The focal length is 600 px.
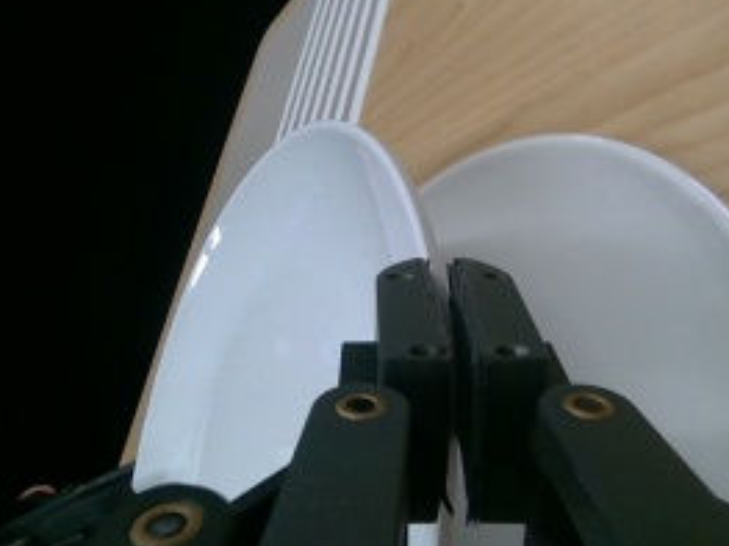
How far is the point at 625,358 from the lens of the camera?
0.136 meters

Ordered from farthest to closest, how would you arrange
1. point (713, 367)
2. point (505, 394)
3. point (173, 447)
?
point (173, 447), point (713, 367), point (505, 394)

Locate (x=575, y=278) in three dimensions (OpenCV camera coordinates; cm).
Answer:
(5.4, 0.1, 15.3)

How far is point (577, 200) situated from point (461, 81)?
0.134 m

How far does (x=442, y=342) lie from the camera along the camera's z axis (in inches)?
3.14

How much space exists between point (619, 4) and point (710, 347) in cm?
13.2

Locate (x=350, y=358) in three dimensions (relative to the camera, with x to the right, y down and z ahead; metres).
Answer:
(-0.002, 0.013, 0.091)

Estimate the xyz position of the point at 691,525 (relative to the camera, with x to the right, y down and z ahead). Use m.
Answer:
(0.028, 0.021, 0.050)

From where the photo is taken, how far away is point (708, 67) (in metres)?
0.157

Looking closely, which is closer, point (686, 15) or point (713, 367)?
point (713, 367)

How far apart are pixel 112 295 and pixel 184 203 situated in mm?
232

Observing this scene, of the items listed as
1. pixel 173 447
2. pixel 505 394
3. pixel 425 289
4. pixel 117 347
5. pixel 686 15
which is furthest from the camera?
pixel 117 347

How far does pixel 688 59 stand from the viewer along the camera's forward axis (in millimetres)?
164

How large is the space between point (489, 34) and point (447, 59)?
2.9cm

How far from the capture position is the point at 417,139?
0.937 ft

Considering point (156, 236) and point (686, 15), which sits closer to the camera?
point (686, 15)

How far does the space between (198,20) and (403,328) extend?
4.490ft

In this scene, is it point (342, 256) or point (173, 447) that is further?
point (173, 447)

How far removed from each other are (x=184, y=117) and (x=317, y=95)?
0.908 metres

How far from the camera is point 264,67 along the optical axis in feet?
2.101

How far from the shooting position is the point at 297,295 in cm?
21.4

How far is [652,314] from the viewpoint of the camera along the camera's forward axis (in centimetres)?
13.0

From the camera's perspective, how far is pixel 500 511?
7.7 centimetres
